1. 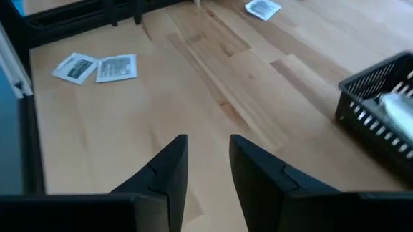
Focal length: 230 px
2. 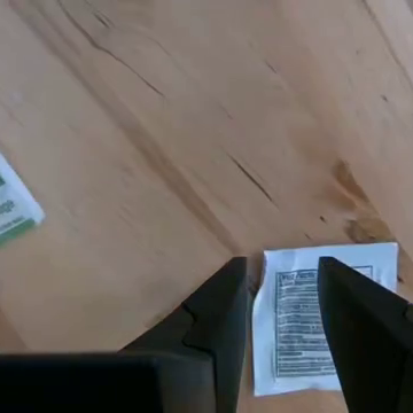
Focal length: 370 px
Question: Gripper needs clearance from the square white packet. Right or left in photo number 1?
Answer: right

